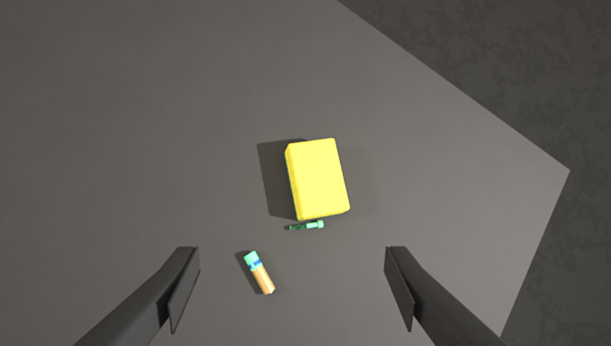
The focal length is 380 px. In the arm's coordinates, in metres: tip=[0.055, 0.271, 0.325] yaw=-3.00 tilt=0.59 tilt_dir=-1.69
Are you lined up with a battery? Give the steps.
Battery: pixel (259, 273)
Going straight down, the gripper lands at: (250, 266)
Offset right in the image: about 0.010 m
Offset up in the image: about -0.007 m
Image right, in the arm's axes = (cos(yaw), sin(yaw)) = (cos(-3.00), sin(-3.00)) = (-0.990, -0.141)
Image up, in the arm's axes = (-sin(yaw), cos(yaw)) = (0.141, -0.990)
Move = offset right * image right + offset up * image up = 0.010 * (-0.990, -0.141) + (-0.007) * (0.141, -0.990) = (-0.011, 0.006) m
New position = tip + move = (0.055, 0.271) + (-0.011, 0.006) = (0.044, 0.277) m
Distance to move = sqrt((-0.011)^2 + 0.006^2) = 0.013 m
Lined up (within 0.02 m)? 0.013 < 0.02, so yes
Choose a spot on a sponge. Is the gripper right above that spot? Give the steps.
Sponge: pixel (315, 179)
Going straight down, the gripper lands at: (250, 266)
Offset right in the image: about 0.072 m
Offset up in the image: about 0.100 m
Image right, in the arm's axes = (cos(yaw), sin(yaw)) = (cos(-3.00), sin(-3.00)) = (-0.990, -0.141)
Image up, in the arm's axes = (-sin(yaw), cos(yaw)) = (0.141, -0.990)
Move = offset right * image right + offset up * image up = 0.072 * (-0.990, -0.141) + 0.100 * (0.141, -0.990) = (-0.057, -0.109) m
New position = tip + move = (0.055, 0.271) + (-0.057, -0.109) = (-0.002, 0.162) m
Distance to move = sqrt((-0.057)^2 + (-0.109)^2) = 0.123 m
Lined up (within 0.02 m)? 0.123 >= 0.02, so no
